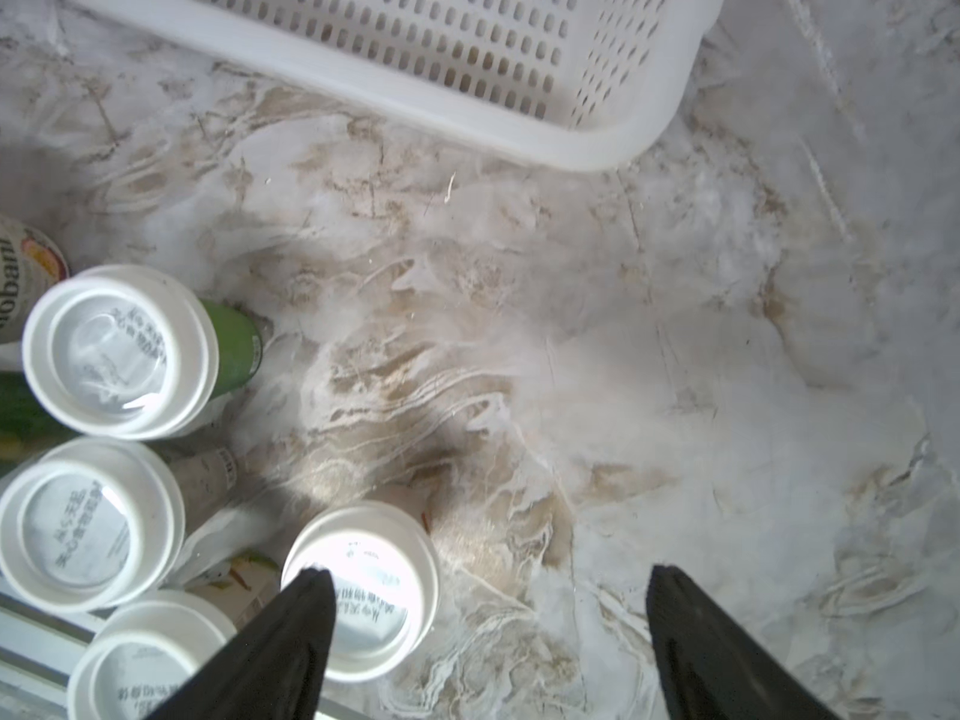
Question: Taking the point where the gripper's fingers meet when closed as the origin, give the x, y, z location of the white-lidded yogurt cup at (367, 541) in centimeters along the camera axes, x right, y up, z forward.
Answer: [-5.5, -2.4, 8.1]

